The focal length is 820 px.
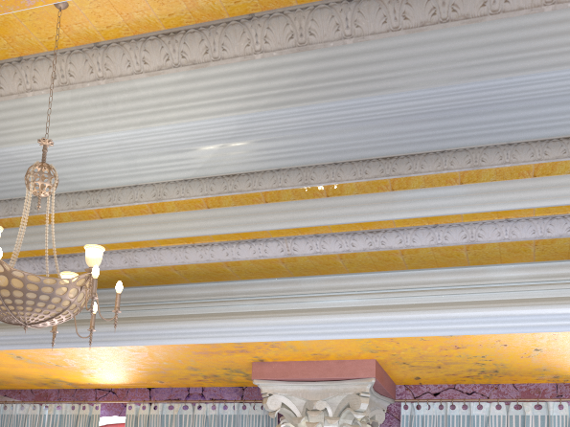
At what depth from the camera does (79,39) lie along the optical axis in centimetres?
568

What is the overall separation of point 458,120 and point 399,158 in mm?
430

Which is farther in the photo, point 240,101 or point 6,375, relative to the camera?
point 6,375

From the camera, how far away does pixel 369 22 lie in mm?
5239

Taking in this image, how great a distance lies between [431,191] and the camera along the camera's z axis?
18.4 ft

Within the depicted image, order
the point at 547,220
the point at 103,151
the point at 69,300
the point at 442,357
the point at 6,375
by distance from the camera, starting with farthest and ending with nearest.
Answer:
the point at 6,375 → the point at 442,357 → the point at 103,151 → the point at 547,220 → the point at 69,300

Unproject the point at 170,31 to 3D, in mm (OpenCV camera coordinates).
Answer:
(-749, -1149, 5552)

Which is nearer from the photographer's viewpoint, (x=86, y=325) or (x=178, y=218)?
(x=178, y=218)

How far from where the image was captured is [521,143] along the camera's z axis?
17.7 feet

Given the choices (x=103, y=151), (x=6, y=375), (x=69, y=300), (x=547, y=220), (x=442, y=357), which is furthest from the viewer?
(x=6, y=375)

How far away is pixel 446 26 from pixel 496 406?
360cm

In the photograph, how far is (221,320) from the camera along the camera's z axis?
628cm

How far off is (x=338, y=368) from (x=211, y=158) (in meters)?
2.04

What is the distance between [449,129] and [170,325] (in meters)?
2.53

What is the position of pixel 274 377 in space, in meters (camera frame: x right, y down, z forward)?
(-0.08, 1.37, 6.80)

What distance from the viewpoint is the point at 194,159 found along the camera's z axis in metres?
5.95

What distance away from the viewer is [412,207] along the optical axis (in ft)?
18.4

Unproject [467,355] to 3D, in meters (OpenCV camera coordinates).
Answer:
(1.40, 1.10, 6.39)

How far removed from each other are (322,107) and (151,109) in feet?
3.79

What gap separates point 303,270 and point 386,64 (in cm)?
176

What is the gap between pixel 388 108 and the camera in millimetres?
5439

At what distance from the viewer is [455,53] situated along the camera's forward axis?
16.9ft

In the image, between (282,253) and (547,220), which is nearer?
(547,220)
